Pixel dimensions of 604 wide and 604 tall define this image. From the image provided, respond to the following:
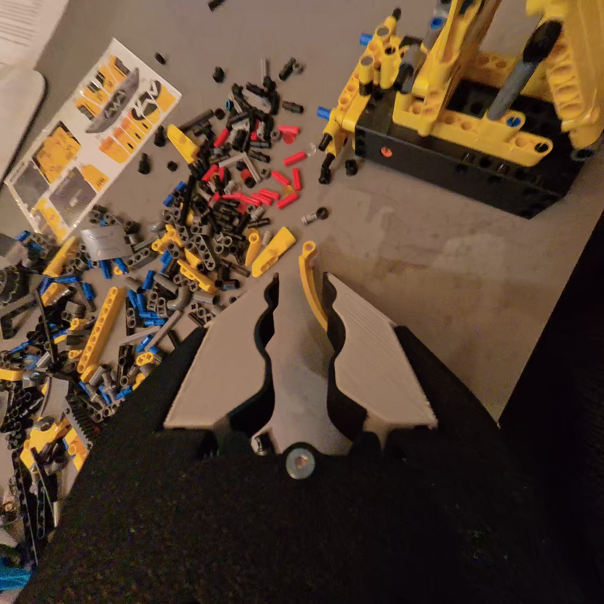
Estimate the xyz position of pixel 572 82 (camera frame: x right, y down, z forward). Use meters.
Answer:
(0.096, -0.078, 0.090)

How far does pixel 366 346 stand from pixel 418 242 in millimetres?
95

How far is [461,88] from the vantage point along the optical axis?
12.7 centimetres

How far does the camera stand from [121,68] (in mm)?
249

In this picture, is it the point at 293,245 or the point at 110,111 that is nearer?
the point at 293,245

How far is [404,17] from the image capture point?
0.571 feet

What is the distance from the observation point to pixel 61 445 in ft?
0.643

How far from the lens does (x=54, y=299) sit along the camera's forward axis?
219 millimetres

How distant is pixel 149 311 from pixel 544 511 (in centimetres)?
27.8

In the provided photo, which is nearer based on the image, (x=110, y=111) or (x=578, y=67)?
(x=578, y=67)

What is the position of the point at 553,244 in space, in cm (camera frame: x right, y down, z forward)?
(13.1, -3.0, 13.2)

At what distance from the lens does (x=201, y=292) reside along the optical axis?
0.179m

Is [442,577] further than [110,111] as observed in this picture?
No

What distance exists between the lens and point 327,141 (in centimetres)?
14.4

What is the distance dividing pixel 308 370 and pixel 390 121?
147mm

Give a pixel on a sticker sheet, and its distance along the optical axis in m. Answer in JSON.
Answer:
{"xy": [91, 137], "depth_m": 0.246}

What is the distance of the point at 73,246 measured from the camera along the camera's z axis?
0.734 feet

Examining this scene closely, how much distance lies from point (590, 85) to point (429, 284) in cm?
9.3
